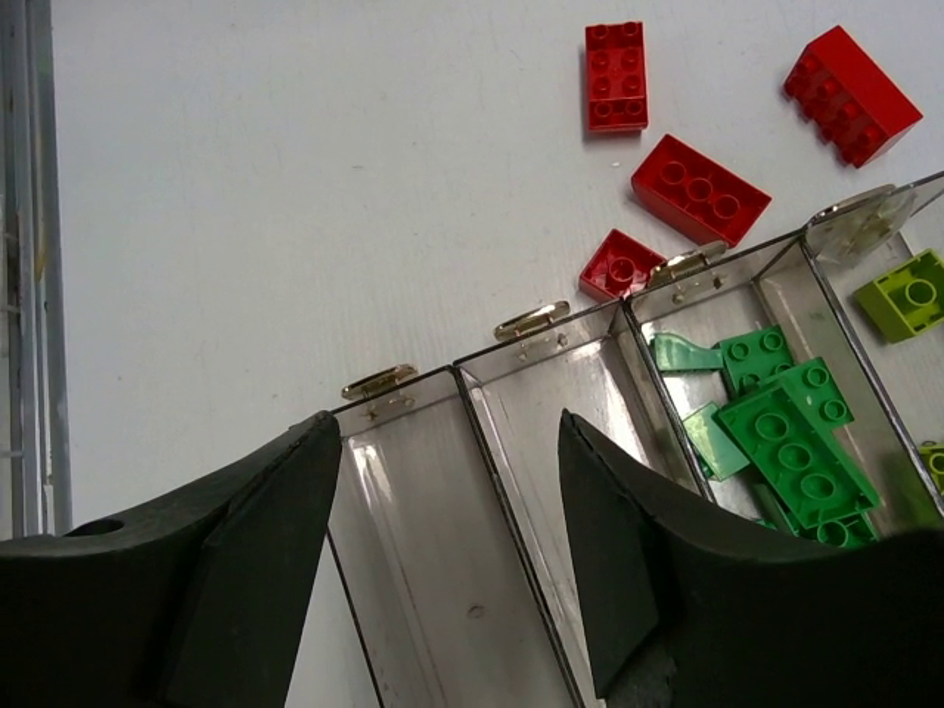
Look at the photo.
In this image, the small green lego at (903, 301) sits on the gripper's right.
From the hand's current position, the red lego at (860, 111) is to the right.
